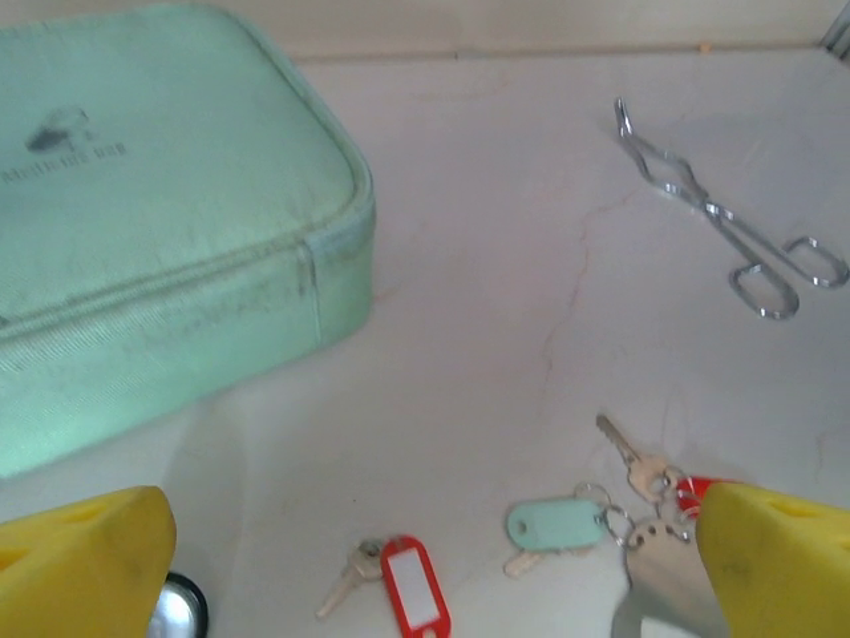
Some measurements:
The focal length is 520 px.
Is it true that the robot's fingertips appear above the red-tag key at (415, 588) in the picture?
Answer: yes
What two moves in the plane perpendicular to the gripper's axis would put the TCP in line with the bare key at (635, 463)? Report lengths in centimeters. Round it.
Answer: right 11 centimeters and down 12 centimeters
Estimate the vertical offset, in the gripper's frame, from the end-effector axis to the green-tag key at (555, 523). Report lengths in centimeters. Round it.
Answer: down 13 centimeters
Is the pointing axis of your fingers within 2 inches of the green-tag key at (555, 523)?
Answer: no
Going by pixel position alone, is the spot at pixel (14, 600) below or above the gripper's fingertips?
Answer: below
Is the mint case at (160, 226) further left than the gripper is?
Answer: yes
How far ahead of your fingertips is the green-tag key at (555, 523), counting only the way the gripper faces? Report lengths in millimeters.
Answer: 120 millimeters
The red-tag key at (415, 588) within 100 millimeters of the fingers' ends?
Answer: no
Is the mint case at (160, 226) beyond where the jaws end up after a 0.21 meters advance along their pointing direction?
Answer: no
